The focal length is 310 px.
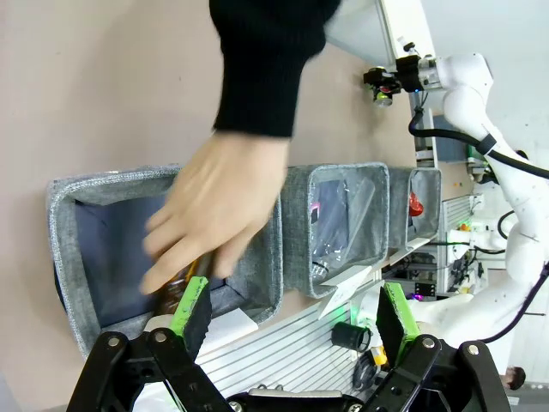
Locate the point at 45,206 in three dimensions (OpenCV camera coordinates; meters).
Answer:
(-0.266, -0.008, 0.308)

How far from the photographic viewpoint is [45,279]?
0.973 feet

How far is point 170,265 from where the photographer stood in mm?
265

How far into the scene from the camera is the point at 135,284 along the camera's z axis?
38.8 cm

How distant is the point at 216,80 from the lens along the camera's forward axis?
52.3 cm

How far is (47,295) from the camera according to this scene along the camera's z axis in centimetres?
29.6

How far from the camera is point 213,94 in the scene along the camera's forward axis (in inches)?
20.24

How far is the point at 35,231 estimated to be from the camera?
293 millimetres

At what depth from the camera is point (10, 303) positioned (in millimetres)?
259

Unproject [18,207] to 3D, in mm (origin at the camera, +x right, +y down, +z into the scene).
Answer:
(-287, -6, 278)

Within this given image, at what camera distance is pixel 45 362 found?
0.912 feet
